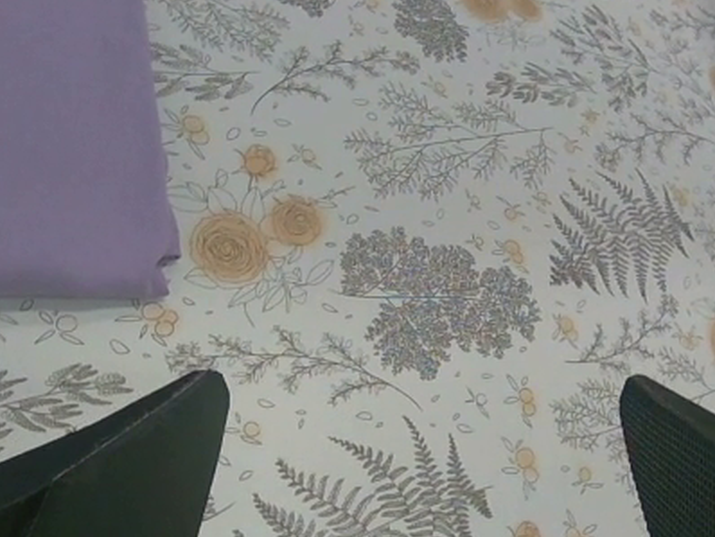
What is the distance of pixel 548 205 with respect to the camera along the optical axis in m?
0.47

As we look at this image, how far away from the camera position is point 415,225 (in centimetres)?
41.8

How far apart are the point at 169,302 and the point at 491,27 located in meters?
0.32

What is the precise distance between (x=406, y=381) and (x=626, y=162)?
0.27 m

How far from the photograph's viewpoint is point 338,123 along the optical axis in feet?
1.39

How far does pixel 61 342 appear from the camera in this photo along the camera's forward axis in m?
0.32

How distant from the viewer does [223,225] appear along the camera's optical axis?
369 millimetres

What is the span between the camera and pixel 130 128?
0.37m

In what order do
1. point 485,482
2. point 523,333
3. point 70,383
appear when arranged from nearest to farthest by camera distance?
point 70,383 → point 485,482 → point 523,333

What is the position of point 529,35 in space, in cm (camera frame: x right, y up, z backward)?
(13.0, 17.6, -52.8)

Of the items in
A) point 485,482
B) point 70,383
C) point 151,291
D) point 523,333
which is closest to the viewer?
point 70,383

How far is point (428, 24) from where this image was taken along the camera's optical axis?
0.49 metres

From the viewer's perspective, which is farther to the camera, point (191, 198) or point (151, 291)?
point (191, 198)

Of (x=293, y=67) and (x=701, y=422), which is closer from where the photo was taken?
(x=701, y=422)

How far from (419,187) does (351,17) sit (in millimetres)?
123

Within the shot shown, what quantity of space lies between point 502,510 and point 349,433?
3.77 inches

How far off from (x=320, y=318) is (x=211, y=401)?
0.23 meters

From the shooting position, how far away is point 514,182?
0.46m

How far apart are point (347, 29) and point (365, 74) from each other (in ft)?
0.11

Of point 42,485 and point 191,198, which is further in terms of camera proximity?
point 191,198

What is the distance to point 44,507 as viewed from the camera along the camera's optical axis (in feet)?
0.27

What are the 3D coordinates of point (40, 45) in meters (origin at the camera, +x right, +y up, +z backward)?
(-0.156, 0.110, -0.368)

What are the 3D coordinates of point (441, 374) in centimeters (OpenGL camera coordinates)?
(4.7, -5.9, -38.6)
